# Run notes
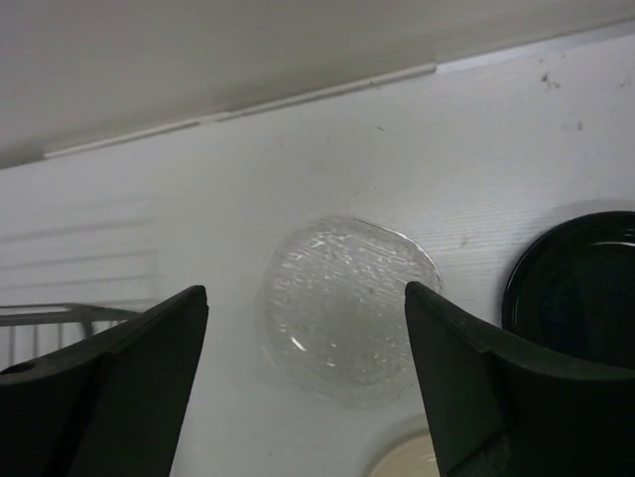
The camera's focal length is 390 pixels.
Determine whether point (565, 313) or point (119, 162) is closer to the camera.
point (565, 313)

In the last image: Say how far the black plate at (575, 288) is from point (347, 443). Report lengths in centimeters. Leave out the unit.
21.2

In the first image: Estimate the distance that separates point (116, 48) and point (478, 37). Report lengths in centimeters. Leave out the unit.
26.3

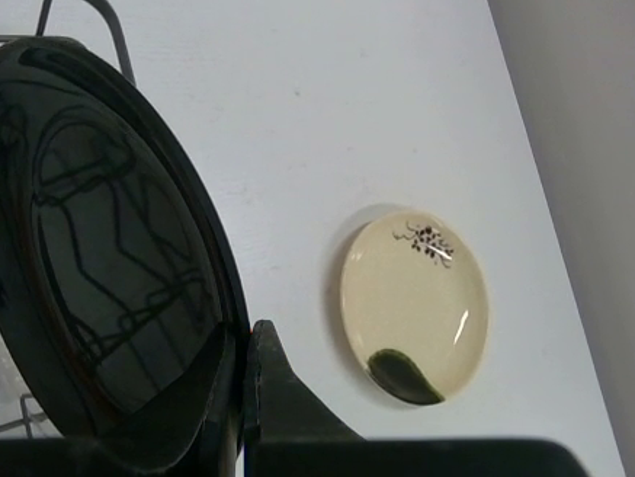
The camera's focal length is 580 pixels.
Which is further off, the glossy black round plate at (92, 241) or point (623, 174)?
point (623, 174)

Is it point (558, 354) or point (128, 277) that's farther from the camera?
point (558, 354)

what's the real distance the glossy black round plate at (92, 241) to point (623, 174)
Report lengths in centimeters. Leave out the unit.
56.1

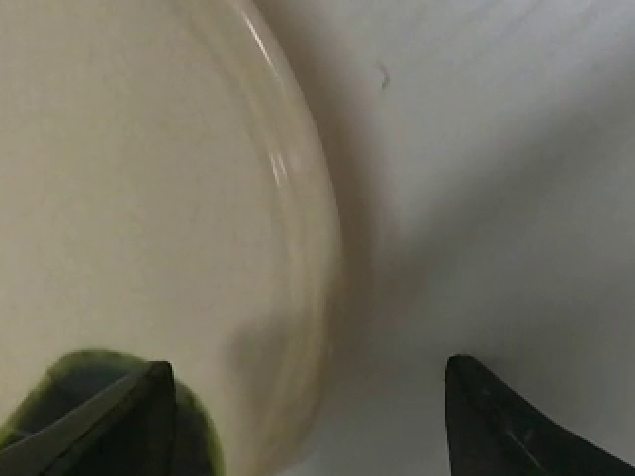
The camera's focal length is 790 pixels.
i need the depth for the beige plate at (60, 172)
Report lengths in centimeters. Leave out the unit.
17.4

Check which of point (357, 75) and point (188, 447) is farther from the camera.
point (188, 447)

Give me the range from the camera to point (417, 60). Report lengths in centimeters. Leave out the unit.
13.3

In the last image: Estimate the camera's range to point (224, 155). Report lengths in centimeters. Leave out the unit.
14.6

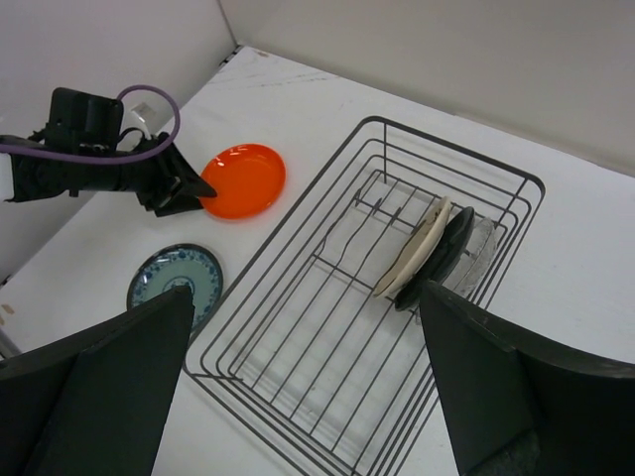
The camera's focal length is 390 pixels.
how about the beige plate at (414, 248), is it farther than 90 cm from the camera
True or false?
False.

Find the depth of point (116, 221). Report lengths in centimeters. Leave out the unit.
67.1

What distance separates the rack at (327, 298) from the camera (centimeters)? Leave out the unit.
54.4

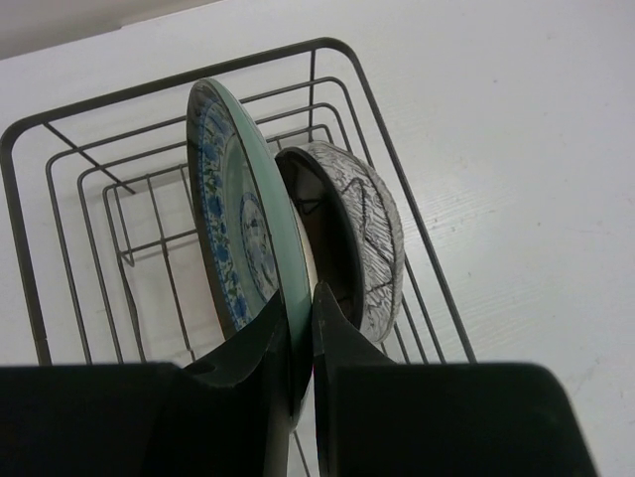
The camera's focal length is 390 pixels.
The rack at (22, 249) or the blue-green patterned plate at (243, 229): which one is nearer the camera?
blue-green patterned plate

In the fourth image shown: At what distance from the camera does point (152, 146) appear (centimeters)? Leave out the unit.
55.1

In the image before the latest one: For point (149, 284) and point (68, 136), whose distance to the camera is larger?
point (149, 284)

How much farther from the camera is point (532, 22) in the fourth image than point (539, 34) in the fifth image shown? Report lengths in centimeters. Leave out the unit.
7.1

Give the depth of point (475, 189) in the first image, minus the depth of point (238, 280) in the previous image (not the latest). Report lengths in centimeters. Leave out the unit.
-26.3

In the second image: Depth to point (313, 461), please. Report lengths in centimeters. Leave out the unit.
3.2

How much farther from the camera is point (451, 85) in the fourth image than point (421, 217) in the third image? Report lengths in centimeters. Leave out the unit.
49.0

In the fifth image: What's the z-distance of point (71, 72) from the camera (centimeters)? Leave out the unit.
38.9

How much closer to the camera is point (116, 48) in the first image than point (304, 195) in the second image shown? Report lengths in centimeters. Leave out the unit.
16.9

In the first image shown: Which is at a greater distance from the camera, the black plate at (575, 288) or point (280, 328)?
point (280, 328)

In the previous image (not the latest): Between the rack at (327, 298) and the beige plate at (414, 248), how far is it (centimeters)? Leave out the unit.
16.2

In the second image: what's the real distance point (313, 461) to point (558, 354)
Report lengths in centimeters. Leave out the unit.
58.5

